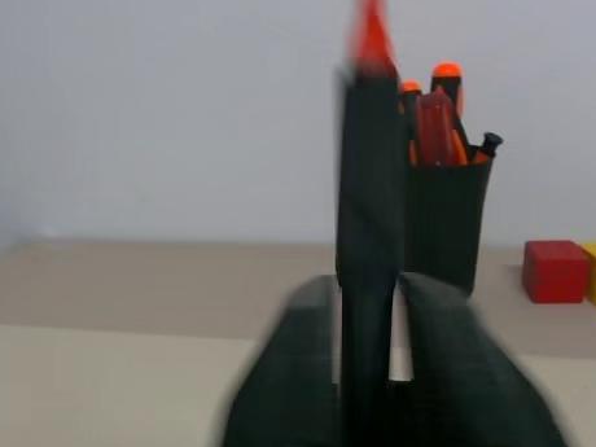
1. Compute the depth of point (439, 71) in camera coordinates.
0.387 metres
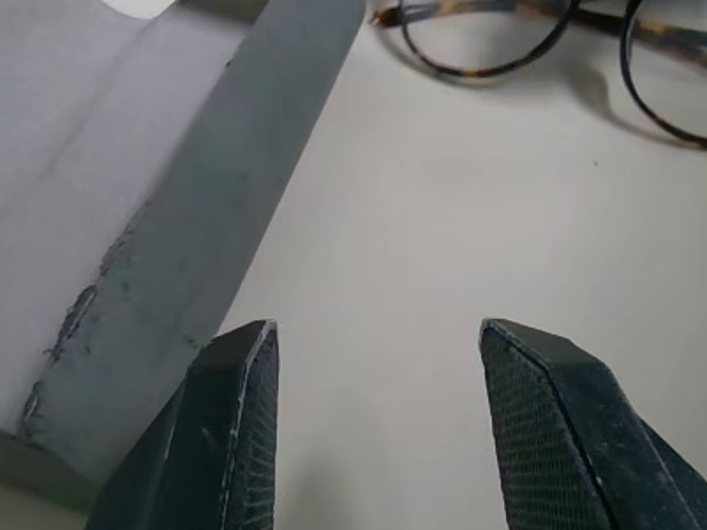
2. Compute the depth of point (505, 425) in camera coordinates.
0.089 metres
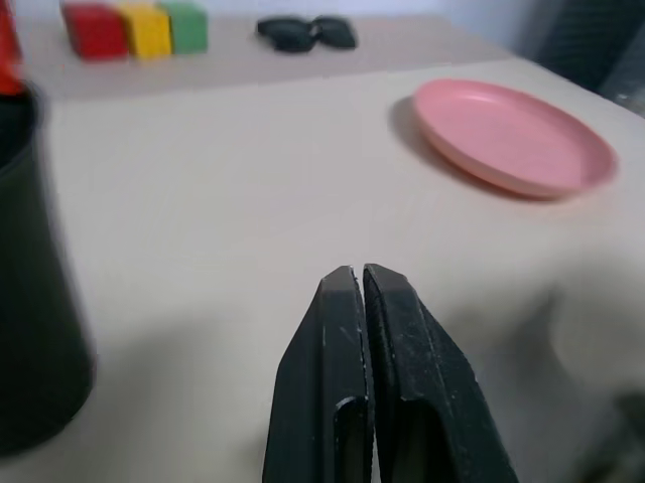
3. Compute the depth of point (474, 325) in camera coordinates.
0.217 metres
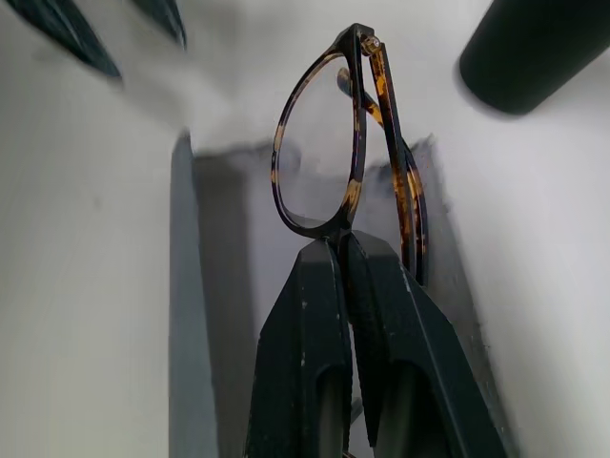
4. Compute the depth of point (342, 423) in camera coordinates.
0.063 metres
